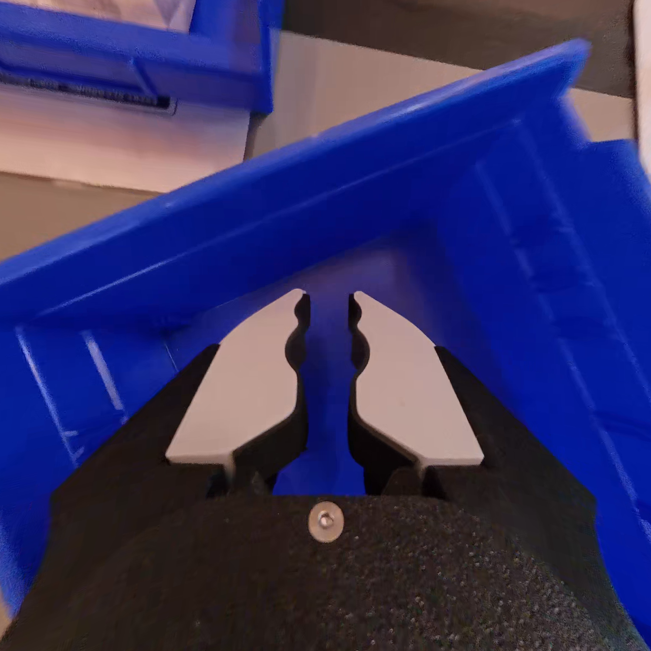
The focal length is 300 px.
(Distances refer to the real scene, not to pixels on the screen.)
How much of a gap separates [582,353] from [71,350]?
0.710 feet

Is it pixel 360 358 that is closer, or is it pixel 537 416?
pixel 360 358

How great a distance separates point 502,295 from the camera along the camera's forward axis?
6.39 inches

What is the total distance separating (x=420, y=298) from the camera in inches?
7.45

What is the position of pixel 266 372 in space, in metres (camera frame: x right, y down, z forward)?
(-0.016, 0.013, 0.084)

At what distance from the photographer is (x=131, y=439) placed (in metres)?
0.067

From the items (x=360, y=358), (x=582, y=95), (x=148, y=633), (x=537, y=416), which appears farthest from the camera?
(x=582, y=95)

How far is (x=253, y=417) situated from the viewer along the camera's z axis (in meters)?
0.071

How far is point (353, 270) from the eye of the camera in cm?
18.7

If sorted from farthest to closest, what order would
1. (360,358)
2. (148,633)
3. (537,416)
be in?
1. (537,416)
2. (360,358)
3. (148,633)

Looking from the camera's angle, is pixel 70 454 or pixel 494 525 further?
pixel 70 454

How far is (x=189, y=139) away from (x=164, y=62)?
1.91 inches

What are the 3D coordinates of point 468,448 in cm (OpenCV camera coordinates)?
(3.1, 2.7, 6.5)

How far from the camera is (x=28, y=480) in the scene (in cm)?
9.0

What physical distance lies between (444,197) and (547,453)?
0.147m

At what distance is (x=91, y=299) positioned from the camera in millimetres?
110

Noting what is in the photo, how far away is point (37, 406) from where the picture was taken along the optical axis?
100 millimetres

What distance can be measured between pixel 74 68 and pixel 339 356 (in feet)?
0.668

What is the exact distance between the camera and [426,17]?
0.635 ft

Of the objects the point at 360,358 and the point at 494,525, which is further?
the point at 360,358

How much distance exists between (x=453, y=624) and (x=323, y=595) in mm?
17

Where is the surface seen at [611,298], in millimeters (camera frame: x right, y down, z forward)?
(110, -11, 111)

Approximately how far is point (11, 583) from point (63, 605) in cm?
6.1
